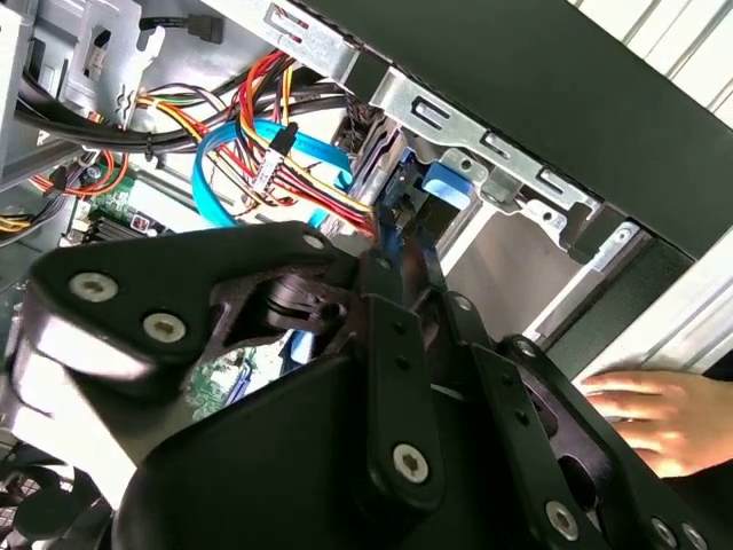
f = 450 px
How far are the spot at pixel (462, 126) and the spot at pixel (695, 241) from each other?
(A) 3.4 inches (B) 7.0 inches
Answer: (A) 3.4 inches
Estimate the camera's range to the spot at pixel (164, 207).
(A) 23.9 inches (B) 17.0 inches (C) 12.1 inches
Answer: (C) 12.1 inches
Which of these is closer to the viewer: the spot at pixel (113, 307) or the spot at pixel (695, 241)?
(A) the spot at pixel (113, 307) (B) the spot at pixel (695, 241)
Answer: (A) the spot at pixel (113, 307)
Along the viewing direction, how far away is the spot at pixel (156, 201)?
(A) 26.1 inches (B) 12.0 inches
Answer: (B) 12.0 inches
